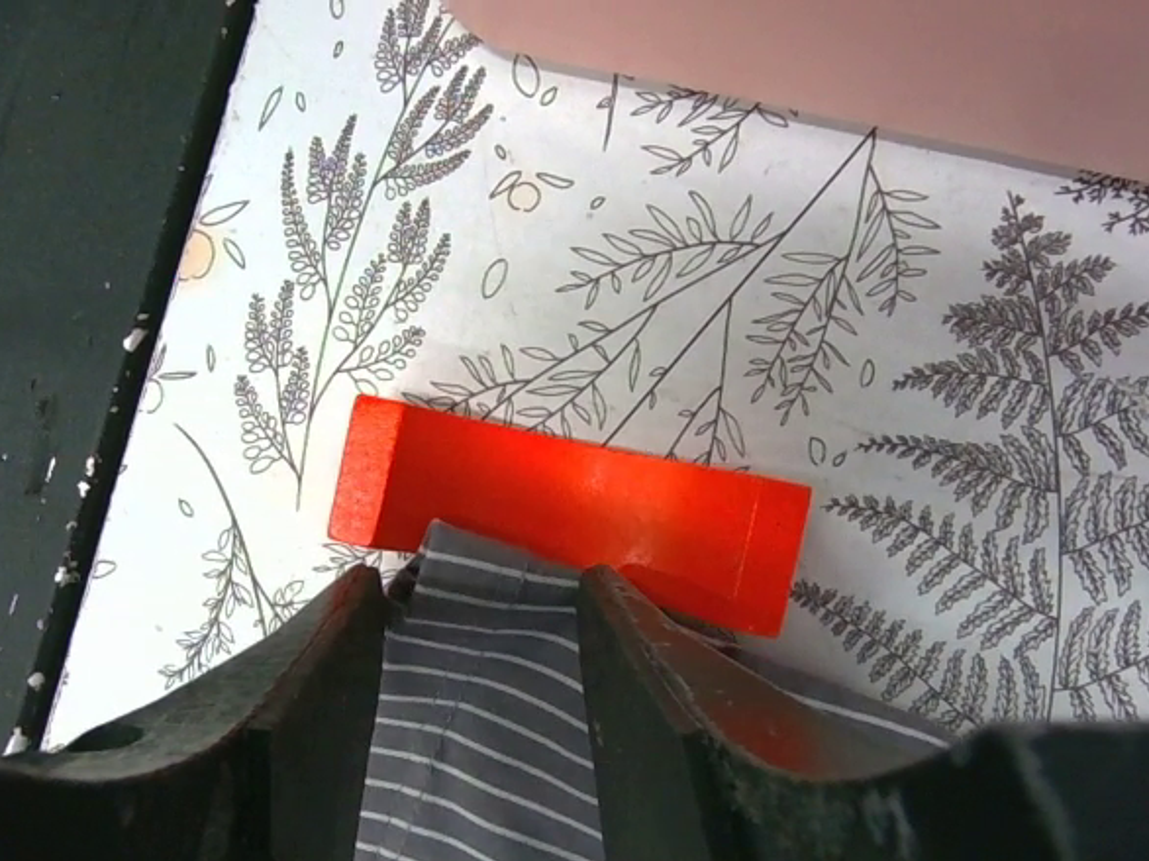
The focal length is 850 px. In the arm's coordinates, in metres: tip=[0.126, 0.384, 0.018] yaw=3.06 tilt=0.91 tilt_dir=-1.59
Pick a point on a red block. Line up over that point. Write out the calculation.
Red block: at (567, 512)
Where the gripper would land: (478, 583)
Gap right in the picture ≈ 0.015 m
Gap up in the picture ≈ 0.012 m
Picture right, in the arm's axes = (cos(yaw), sin(yaw)) = (cos(3.06), sin(3.06)) = (-0.997, 0.082)
Picture up, in the arm's axes = (-sin(yaw), cos(yaw)) = (-0.082, -0.997)
Move = gap right × picture right + gap up × picture up = 0.015 × (-0.997, 0.082) + 0.012 × (-0.082, -0.997) = (-0.016, -0.011) m
New position = tip + move = (0.126, 0.384) + (-0.016, -0.011) = (0.110, 0.373) m
Length of the move = √((-0.016)² + (-0.011)²) = 0.019 m
Lined up already (within 0.02 m)? 0.019 < 0.02, so yes
